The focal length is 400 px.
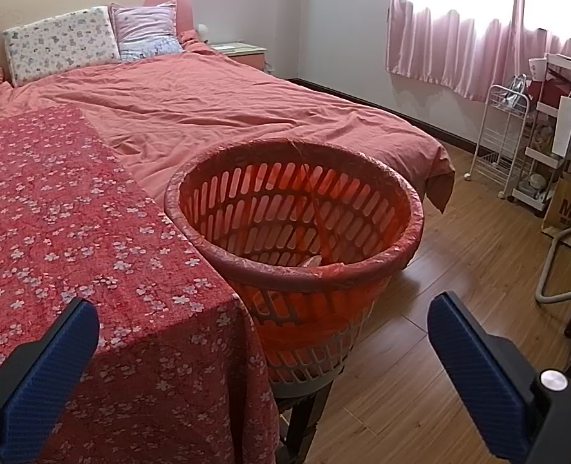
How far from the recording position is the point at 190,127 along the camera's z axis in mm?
1202

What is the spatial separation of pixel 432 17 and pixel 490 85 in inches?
23.00

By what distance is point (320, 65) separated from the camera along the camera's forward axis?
303.9 centimetres

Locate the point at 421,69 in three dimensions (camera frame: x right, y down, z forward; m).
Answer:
(0.915, -1.048, 2.352)

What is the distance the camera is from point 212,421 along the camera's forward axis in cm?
30.6

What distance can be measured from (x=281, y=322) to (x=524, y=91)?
6.251ft

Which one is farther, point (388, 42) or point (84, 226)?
point (388, 42)

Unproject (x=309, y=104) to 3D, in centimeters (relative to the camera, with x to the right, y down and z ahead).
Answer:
(9.5, -47.6, 143.8)

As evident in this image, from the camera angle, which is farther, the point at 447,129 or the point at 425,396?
the point at 447,129

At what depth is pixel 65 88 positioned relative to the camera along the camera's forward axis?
158.6cm

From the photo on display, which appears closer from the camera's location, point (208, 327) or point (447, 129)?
point (208, 327)

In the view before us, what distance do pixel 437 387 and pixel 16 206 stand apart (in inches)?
40.68

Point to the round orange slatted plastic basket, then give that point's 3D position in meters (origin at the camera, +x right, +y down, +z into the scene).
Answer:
(298, 230), at (0.018, -0.003, 0.570)

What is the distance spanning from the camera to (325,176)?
1.711 feet

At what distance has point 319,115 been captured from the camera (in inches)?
52.23

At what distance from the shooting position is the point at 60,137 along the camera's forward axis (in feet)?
1.58

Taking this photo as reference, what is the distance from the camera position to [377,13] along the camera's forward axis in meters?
2.47

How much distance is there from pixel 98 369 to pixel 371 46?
2903mm

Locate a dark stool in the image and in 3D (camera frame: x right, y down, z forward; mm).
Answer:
[304,417], at (36, 329, 645)
